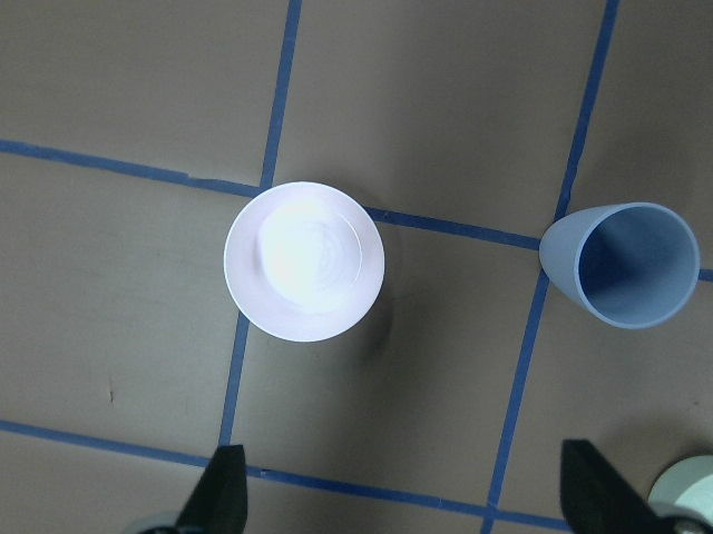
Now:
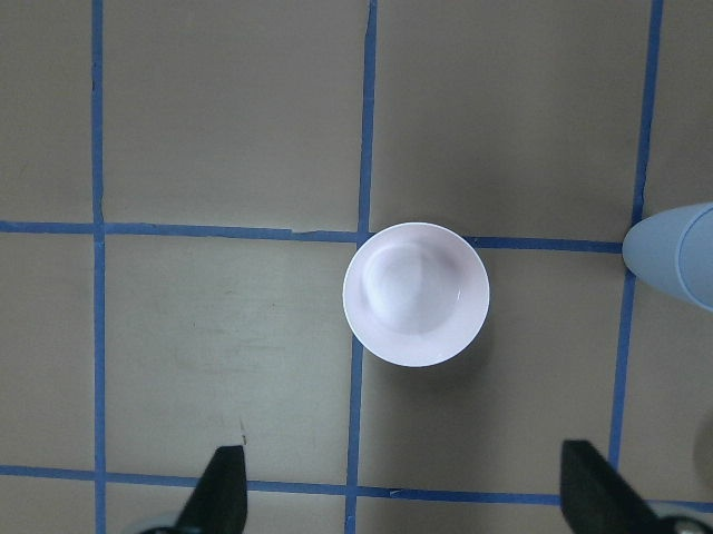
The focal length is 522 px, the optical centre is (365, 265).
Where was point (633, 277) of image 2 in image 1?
[546, 277]
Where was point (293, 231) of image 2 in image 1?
[189, 176]
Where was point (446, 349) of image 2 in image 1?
[332, 327]
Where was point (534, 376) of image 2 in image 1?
[429, 369]
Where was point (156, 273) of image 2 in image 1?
[33, 201]
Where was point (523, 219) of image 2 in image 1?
[439, 199]
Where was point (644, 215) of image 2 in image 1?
[567, 212]
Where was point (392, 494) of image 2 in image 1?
[263, 475]
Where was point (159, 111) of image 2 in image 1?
[55, 21]
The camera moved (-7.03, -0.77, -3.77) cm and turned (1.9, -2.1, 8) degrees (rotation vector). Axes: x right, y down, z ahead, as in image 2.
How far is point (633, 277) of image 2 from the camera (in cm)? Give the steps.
In image 1: (546, 277)
Lens distortion: small
Corrected for the turn = (546, 277) rotated by (-1.9, 2.1, -8) degrees = (569, 268)
Disparity in x = 569 - 633 = -64 px
Pixels from centre = 569 - 365 = 204 px
Depth = (focal length * move right - pixels from centre * move ahead) / disparity = (522 * (-7.03) - 204 * (-3.77)) / (-64) = (-3669.66 - (-769.08)) / (-64) = -2900.58 / (-64) = 45.3 cm
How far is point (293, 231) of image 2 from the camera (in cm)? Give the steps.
In image 1: (189, 176)
Lens distortion: small
Corrected for the turn = (189, 176) rotated by (-1.9, 2.1, -8) degrees = (201, 218)
Disparity in x = 201 - 293 = -92 px
Pixels from centre = 201 - 365 = -164 px
Depth = (focal length * move right - pixels from centre * move ahead) / disparity = (522 * (-7.03) - (-164) * (-3.77)) / (-92) = (-3669.66 - 618.28) / (-92) = -4287.94 / (-92) = 46.6 cm
